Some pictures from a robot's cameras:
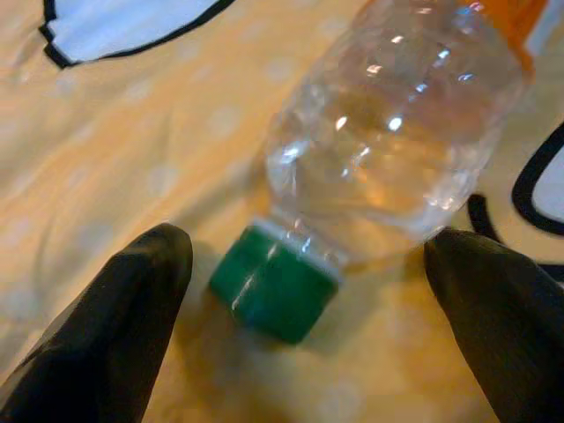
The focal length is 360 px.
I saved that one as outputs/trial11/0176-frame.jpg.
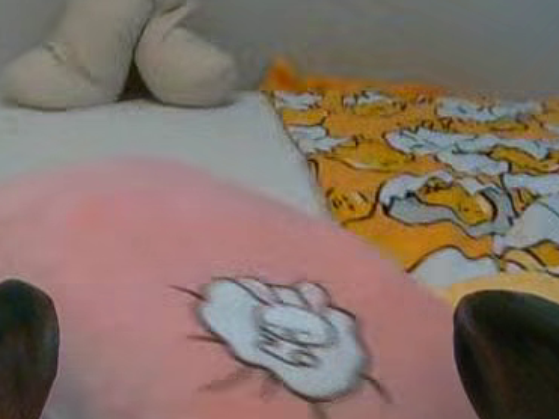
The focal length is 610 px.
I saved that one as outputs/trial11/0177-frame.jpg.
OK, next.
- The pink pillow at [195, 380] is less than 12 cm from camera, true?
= No.
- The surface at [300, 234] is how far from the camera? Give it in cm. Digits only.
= 36.1
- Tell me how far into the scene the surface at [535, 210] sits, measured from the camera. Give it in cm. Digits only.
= 76.2
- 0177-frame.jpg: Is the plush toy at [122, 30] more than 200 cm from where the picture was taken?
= No.
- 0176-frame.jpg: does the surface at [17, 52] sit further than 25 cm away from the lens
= No.
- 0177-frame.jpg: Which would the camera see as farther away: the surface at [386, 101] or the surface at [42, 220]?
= surface at [386, 101]
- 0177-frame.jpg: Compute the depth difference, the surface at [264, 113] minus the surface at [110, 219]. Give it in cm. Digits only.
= 87.4
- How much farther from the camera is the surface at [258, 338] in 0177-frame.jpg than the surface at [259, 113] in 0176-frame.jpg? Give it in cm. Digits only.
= 13.9
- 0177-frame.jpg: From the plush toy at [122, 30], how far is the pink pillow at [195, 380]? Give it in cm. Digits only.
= 109.5
